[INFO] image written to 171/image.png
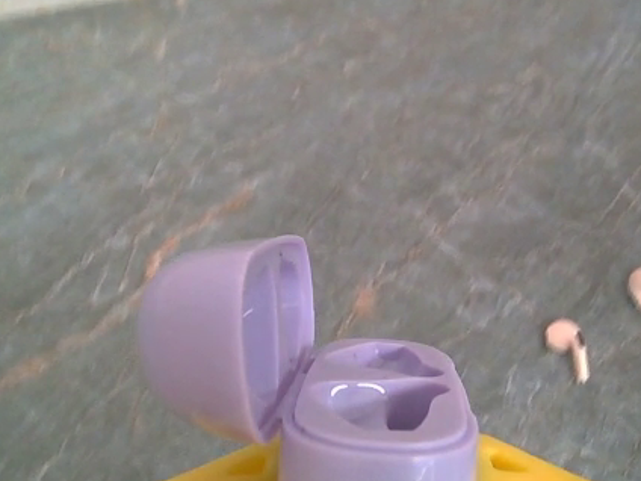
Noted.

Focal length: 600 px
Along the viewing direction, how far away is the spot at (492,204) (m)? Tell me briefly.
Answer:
Maybe 0.361 meters.
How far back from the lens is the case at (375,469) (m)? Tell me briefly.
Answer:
Its depth is about 0.052 meters.
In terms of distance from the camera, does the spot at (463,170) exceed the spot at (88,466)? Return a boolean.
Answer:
true
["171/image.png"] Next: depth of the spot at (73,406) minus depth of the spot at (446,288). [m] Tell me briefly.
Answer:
-0.046 meters, approximately.
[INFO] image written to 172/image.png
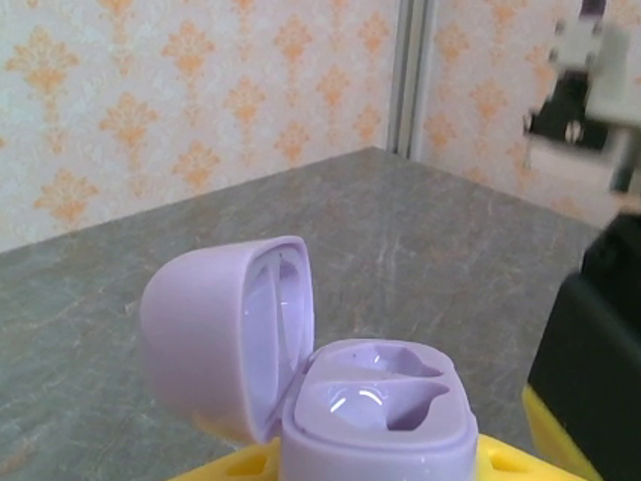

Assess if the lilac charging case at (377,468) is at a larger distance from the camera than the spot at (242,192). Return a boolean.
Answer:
false
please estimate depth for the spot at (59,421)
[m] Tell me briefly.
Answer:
Approximately 0.373 meters.
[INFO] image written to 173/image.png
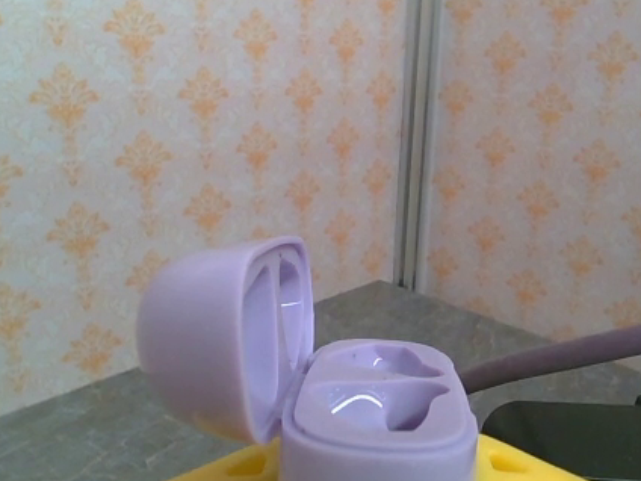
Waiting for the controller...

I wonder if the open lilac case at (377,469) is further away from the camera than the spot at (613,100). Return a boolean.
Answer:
false
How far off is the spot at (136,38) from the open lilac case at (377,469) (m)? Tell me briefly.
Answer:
They're about 0.597 meters apart.
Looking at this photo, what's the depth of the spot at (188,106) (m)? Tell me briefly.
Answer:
Its depth is about 0.634 meters.
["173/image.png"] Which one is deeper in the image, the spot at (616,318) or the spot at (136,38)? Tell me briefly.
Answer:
It would be the spot at (616,318).
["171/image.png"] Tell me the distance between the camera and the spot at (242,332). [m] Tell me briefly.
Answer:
The camera is 0.063 meters from the spot at (242,332).
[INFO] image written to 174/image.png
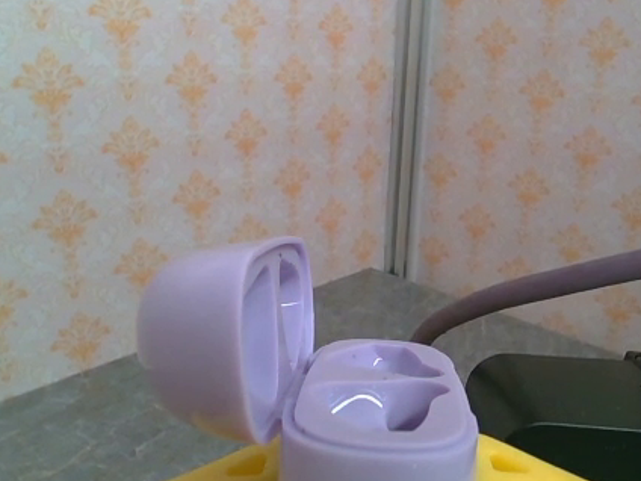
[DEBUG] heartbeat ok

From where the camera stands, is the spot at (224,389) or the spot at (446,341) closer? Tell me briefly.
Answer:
Closer: the spot at (224,389)
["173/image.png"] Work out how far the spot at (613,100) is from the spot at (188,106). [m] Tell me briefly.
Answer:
Close to 0.485 meters.
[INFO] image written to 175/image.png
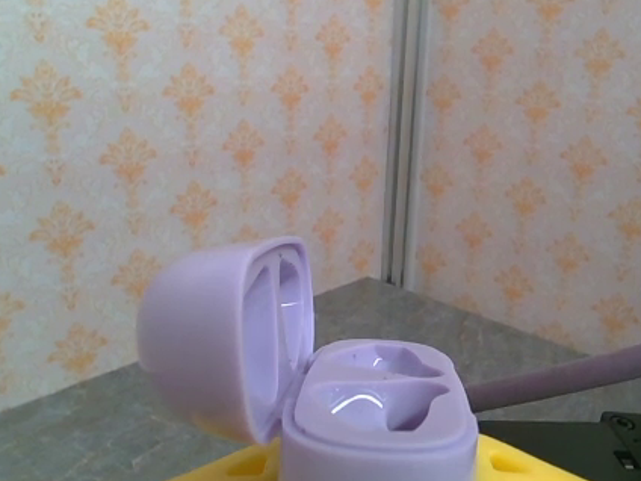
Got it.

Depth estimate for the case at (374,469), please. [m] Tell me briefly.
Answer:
The case at (374,469) sits about 0.057 meters away.
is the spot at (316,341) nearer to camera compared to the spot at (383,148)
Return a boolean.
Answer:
true
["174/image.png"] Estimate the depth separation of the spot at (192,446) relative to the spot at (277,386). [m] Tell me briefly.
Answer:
0.429 meters more distance.
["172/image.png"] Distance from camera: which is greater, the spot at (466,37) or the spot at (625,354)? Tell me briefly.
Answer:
That's the spot at (466,37).
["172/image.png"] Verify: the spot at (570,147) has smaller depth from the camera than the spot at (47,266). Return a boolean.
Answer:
true
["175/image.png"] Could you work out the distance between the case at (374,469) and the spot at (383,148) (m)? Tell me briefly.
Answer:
My estimate is 0.844 meters.
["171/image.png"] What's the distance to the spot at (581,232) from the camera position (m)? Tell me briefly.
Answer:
0.348 meters from the camera.
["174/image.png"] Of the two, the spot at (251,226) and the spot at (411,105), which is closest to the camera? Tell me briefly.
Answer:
The spot at (251,226), it seems.
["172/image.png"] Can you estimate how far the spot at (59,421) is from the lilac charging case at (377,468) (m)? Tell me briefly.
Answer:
Looks like 0.372 meters.
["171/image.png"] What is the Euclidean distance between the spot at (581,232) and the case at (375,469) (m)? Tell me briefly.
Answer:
Roughly 0.335 meters in a straight line.
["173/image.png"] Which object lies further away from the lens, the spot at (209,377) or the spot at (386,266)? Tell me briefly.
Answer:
The spot at (386,266) is more distant.
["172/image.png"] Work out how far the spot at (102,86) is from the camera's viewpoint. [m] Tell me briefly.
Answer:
Around 0.568 meters.
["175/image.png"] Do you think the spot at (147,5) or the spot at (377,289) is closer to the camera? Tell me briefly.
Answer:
The spot at (147,5) is nearer the lens.
